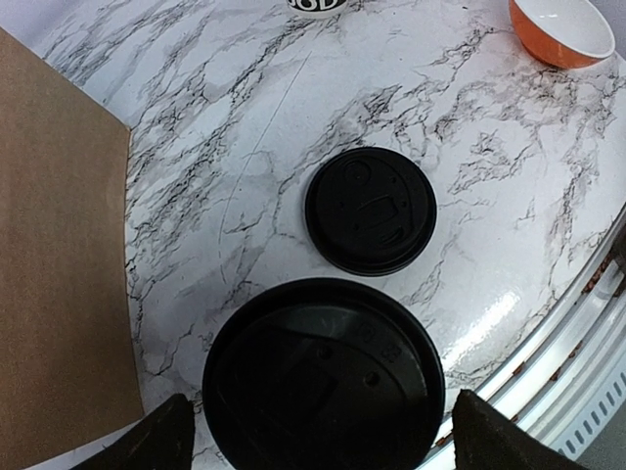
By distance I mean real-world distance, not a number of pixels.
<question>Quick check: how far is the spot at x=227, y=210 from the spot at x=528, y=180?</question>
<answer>237 mm</answer>
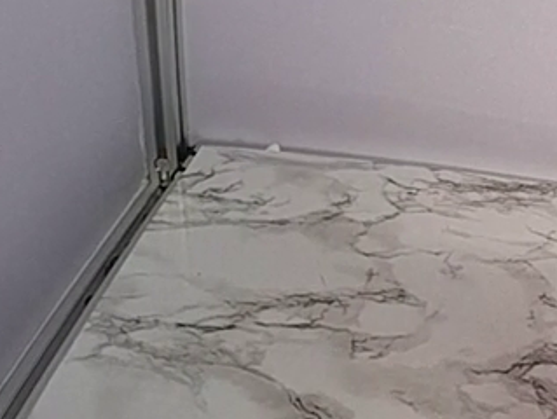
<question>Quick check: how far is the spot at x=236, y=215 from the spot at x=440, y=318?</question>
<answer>151 mm</answer>
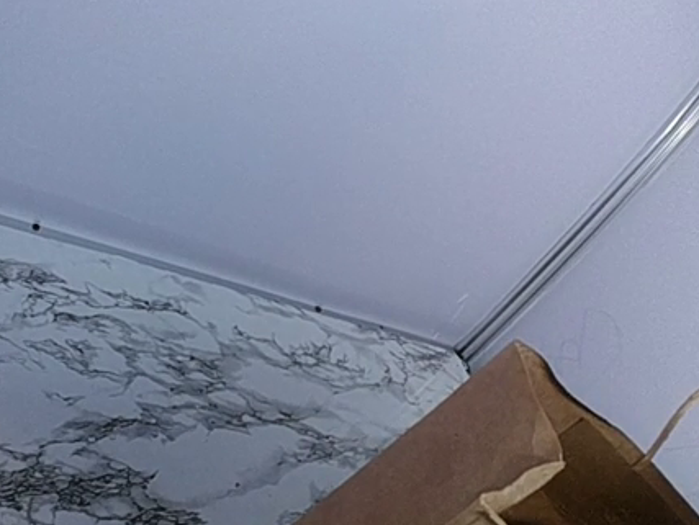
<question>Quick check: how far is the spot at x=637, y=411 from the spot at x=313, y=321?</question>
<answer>513 mm</answer>
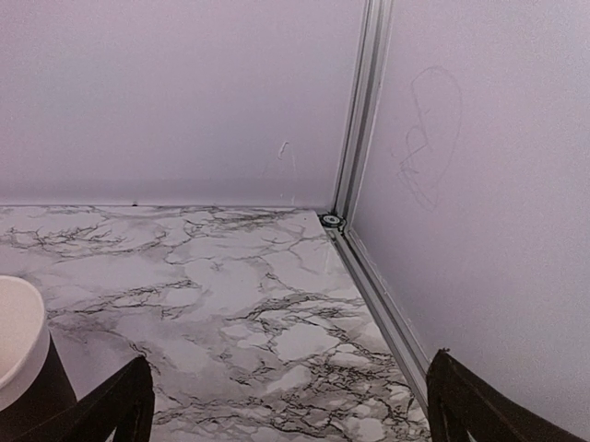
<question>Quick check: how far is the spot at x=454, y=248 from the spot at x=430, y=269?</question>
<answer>48 mm</answer>
